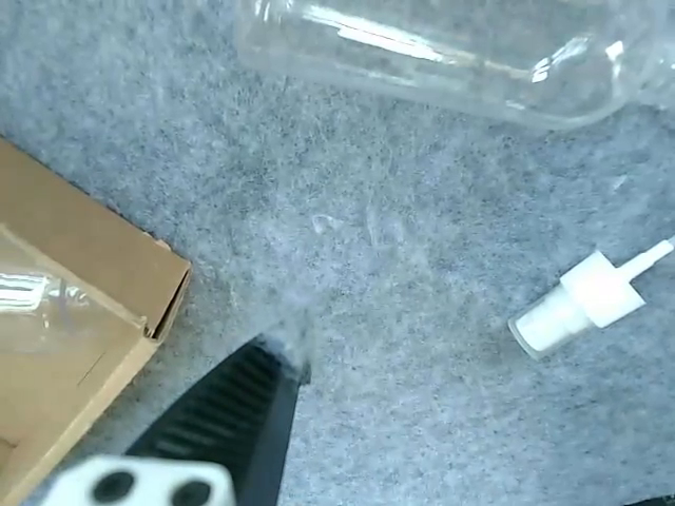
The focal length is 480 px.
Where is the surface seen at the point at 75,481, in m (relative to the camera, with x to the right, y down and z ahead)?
(-0.039, 0.034, 0.072)

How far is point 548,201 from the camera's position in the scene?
0.157m

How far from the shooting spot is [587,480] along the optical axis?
23.2 cm

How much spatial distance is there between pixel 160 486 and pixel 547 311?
141 millimetres

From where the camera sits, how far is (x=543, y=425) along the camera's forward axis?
0.702 feet

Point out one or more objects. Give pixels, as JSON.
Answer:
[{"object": "clear bottle", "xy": [443, 54]}]

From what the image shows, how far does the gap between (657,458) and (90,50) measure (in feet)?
0.928

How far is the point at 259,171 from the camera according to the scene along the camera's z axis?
154mm

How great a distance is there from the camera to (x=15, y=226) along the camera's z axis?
0.420ft

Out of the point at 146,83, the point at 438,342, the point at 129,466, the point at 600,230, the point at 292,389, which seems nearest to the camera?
the point at 129,466

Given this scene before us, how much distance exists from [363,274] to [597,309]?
0.260 feet

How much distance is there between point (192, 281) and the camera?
0.179m

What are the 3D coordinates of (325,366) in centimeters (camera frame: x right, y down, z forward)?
(-0.5, 4.7, 19.9)

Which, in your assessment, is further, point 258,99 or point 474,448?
point 474,448

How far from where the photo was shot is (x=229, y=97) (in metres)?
0.142

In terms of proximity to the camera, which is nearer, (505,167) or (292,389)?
(292,389)

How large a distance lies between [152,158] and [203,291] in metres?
0.053

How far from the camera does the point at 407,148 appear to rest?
0.149m
